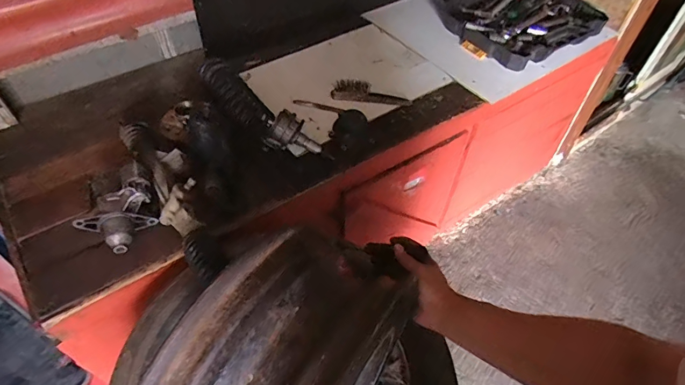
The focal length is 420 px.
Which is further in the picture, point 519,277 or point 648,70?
point 648,70

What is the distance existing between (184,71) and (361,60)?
0.506 metres

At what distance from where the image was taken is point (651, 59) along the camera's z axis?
6.321ft

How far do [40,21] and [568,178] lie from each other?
1887 mm

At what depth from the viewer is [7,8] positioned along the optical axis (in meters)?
0.867

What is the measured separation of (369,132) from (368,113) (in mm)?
95

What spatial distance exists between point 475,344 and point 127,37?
3.508 feet

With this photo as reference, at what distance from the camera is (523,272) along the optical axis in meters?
1.555

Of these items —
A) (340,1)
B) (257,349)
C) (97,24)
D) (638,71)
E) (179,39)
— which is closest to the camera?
(257,349)

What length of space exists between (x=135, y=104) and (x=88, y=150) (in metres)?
0.167

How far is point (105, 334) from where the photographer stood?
82.5 centimetres

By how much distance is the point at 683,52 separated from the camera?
2087 mm

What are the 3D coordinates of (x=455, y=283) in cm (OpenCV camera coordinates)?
(41.3, 33.2, 152.6)

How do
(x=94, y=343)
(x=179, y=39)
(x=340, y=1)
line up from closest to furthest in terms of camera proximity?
(x=94, y=343) < (x=179, y=39) < (x=340, y=1)

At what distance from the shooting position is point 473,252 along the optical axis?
62.33 inches

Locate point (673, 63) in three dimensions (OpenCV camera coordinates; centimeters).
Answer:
(165.1, -64.5, 208.7)

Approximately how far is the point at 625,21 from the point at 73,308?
169.3 centimetres

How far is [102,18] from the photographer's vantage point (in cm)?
96.7

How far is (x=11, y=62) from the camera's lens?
921 mm

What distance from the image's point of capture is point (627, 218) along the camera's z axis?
5.694ft

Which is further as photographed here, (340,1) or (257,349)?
(340,1)

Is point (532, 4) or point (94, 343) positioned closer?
point (94, 343)

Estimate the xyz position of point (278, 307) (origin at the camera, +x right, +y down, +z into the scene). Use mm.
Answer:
(-63, 112, 408)
